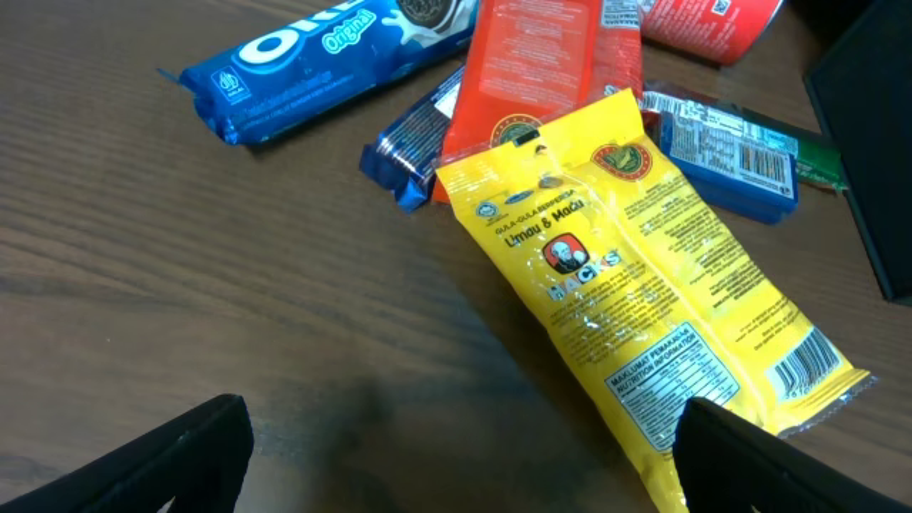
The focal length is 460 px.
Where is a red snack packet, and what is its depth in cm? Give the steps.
Pixel: (556, 54)
Edges: (463, 79), (641, 79)
Size in pixels = 641 - 463 = 178 px
True size: about 9.1 cm
Depth = focal length * true size / size in pixels = 460 * 9.1 / 178 = 23.5 cm
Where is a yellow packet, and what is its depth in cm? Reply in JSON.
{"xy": [673, 325], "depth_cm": 17.7}
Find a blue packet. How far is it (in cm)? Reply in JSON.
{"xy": [271, 83], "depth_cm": 20.4}
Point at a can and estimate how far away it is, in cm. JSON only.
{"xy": [707, 27], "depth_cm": 27.6}
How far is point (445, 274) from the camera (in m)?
0.208
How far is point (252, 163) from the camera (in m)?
0.223
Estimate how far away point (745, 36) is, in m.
0.271
